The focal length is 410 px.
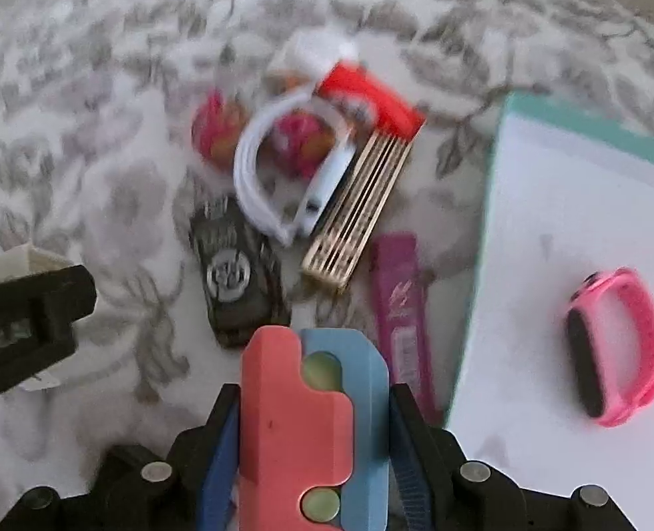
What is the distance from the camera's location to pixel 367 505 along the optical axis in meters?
0.093

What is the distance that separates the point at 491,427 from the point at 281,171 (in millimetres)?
155

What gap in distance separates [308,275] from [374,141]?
7.3cm

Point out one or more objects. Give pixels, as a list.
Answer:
- teal-rimmed white tray [497,191]

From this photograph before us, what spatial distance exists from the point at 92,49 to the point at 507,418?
421 mm

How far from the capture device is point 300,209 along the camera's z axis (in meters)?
0.163

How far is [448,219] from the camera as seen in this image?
186 millimetres

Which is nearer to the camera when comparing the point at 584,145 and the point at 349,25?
the point at 584,145

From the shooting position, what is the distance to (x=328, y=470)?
0.095 meters

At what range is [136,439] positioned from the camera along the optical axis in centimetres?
15.7

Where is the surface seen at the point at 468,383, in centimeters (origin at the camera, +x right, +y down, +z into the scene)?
(5.7, 4.6, 15.2)

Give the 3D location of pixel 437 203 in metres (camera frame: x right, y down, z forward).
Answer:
(0.053, -0.030, 0.190)

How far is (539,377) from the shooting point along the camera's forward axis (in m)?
0.149

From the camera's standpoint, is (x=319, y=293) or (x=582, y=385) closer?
(x=582, y=385)

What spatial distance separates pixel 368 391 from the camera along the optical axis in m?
0.106

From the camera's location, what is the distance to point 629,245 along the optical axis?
0.167 meters

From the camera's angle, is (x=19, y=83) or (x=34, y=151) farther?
(x=19, y=83)

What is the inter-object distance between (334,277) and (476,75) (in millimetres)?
165
